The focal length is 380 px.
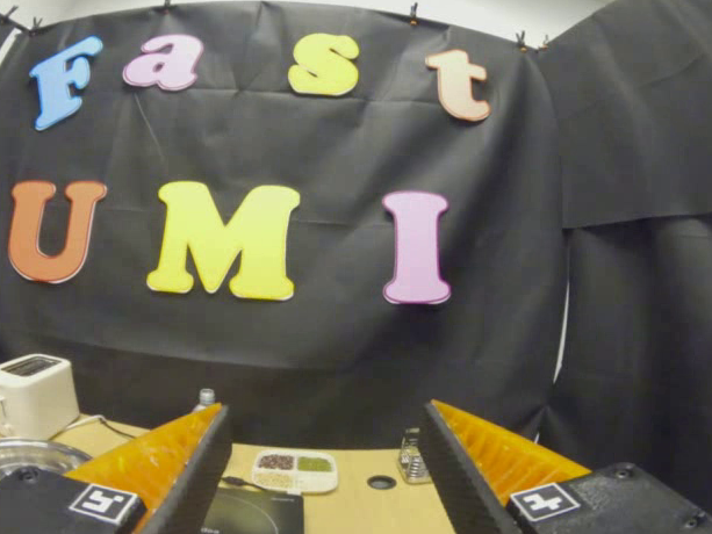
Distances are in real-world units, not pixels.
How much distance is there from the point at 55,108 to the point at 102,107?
0.707ft

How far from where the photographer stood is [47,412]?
526 millimetres

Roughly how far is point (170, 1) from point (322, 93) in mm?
865

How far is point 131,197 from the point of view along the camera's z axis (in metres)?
0.87

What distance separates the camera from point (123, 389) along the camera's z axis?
81.4 centimetres

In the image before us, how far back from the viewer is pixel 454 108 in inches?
39.70

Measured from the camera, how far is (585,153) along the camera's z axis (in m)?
0.86

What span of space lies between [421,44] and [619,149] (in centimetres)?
74.9

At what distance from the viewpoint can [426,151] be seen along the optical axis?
988 mm

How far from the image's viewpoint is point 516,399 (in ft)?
2.97

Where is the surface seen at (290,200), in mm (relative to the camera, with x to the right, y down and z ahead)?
(-165, -195, 939)

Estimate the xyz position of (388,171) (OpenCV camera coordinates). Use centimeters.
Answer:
(9.0, -28.8, 96.7)

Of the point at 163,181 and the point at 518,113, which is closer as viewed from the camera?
the point at 163,181

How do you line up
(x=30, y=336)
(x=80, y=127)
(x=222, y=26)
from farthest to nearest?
(x=222, y=26) → (x=80, y=127) → (x=30, y=336)

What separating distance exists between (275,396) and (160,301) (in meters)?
0.40

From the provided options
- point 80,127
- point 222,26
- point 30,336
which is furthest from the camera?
point 222,26

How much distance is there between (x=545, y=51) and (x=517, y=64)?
0.15m

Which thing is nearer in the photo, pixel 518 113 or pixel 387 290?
pixel 387 290

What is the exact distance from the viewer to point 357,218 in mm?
946

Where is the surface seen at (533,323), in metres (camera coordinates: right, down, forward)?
(0.482, 0.170, 0.922)

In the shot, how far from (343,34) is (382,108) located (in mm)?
374

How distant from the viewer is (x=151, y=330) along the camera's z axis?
843mm

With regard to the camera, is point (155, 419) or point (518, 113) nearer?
point (155, 419)
